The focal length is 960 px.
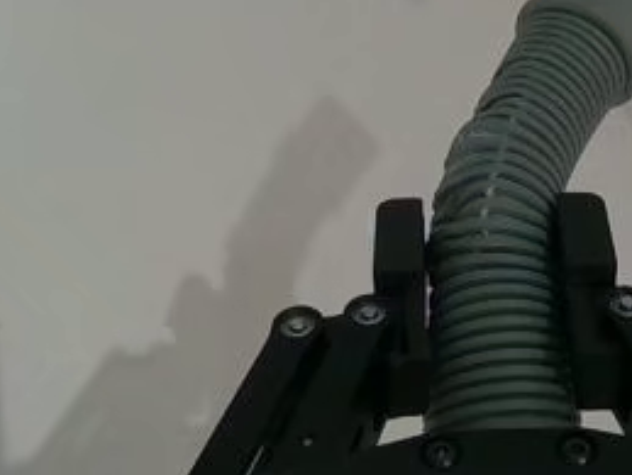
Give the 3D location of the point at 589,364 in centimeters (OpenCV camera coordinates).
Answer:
(4.0, 1.9, 14.0)

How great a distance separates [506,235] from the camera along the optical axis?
0.15 meters

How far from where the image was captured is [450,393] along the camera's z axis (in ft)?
0.48

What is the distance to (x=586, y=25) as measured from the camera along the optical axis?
0.17 meters

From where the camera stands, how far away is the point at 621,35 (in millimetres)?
165

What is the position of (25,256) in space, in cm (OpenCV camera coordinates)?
(-7.7, 0.4, 27.3)

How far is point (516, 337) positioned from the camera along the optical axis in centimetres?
14.6

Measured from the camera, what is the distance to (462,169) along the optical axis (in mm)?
160

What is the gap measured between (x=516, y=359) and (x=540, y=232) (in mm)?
22

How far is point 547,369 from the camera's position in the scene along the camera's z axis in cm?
14.4

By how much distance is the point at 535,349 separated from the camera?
145 millimetres

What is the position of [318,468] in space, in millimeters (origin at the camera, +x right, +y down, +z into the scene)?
(1, 27, 117)

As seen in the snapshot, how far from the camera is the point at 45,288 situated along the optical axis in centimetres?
27.2
